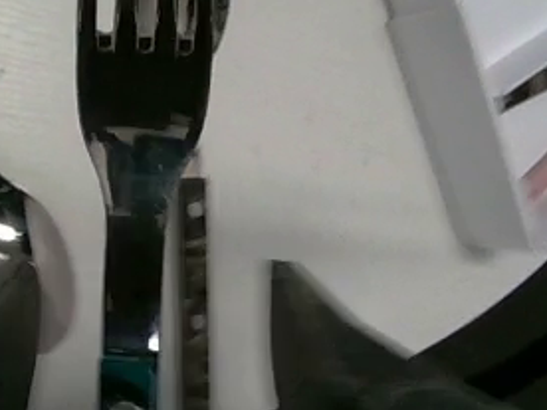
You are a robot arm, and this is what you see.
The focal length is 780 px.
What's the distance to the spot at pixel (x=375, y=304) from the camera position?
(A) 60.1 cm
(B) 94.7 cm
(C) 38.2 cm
C
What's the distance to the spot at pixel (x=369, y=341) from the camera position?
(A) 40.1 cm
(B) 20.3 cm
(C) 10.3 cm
C
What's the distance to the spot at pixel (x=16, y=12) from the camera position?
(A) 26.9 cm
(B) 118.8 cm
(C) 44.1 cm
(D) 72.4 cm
A
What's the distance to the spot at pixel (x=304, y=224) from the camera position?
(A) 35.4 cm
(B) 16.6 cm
A
